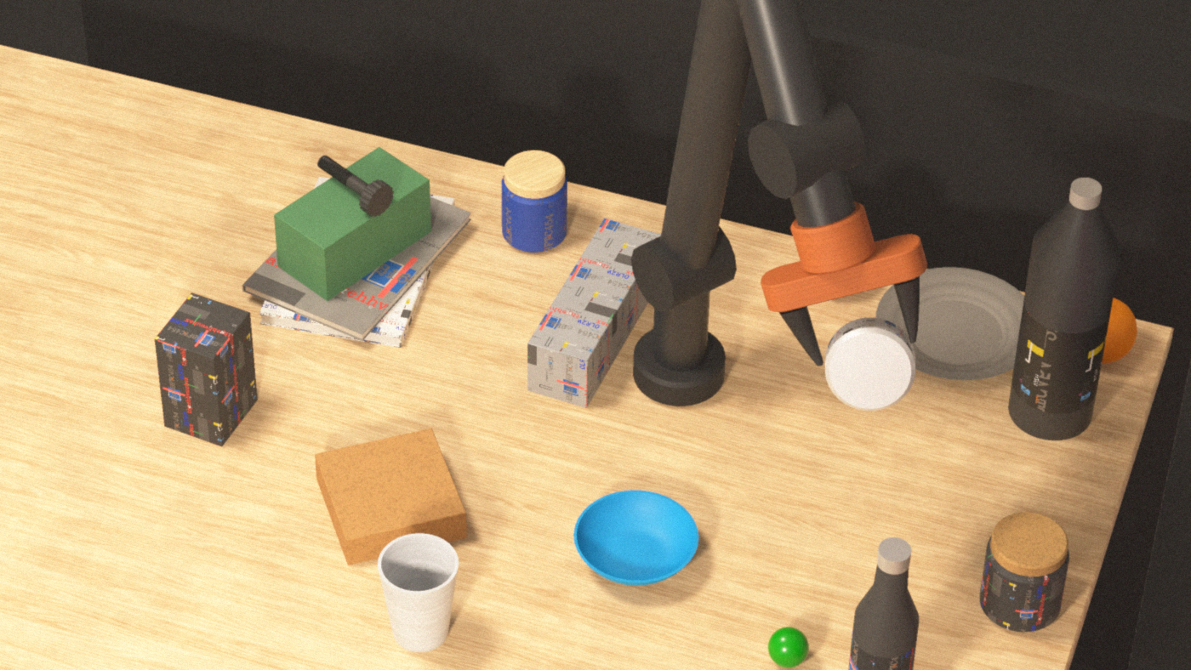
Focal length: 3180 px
Give me the range from the camera to the bowl seen at (635,537). A rough figure will do. Tell me briefly.
Roughly 10 feet from the viewpoint.
what is distance of the bottle seen at (1065,318) to the camera
A rough figure will do. Answer in a sentence.
I'd say 10 feet.
Compare the point at (1085,634) with the box seen at (346,234): which one is closer to the camera? Tell me briefly.
The box seen at (346,234), it seems.
If I'm looking through this camera, how far away is the point at (859,41)? A rough figure will do. Tell me briefly.
Roughly 12 feet from the viewpoint.
Checking: how far is the can seen at (870,364) from my camera right now? A rough figure will do. Answer in a sentence.
It's about 10 feet away.
At what distance from the camera does the point at (134,290) appear? A rough figure will do. Answer in a sentence.
It's 11 feet away.
